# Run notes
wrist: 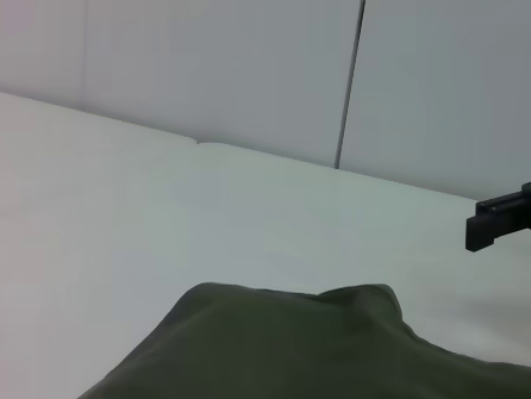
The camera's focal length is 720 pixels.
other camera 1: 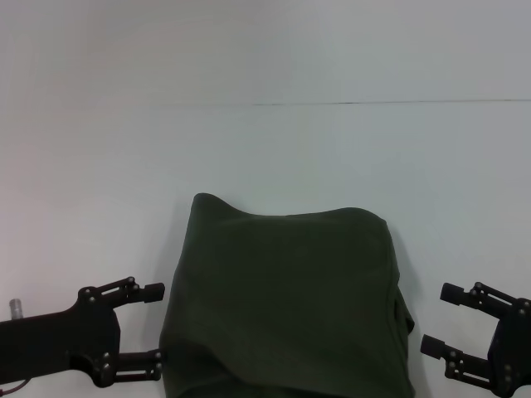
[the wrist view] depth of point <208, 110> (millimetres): 921
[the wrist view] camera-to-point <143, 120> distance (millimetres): 964
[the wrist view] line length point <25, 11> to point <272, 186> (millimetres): 460
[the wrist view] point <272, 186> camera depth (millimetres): 776
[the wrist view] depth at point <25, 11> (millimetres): 984
